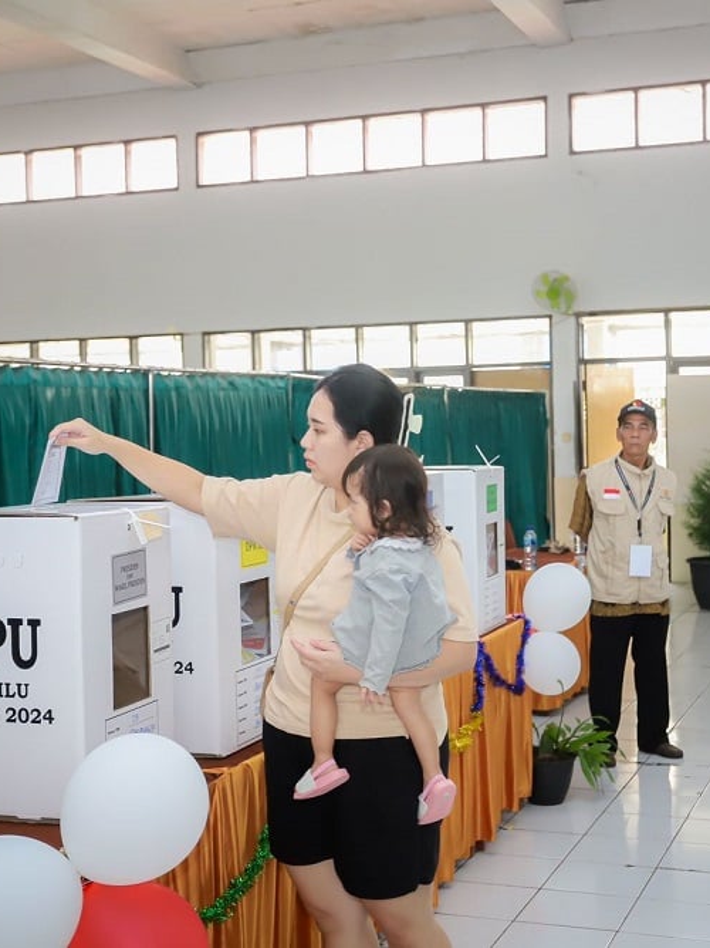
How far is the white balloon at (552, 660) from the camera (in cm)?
479.3
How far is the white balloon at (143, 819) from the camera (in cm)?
209.6
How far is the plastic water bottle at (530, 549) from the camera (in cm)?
683.2
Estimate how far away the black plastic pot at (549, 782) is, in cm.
514.8
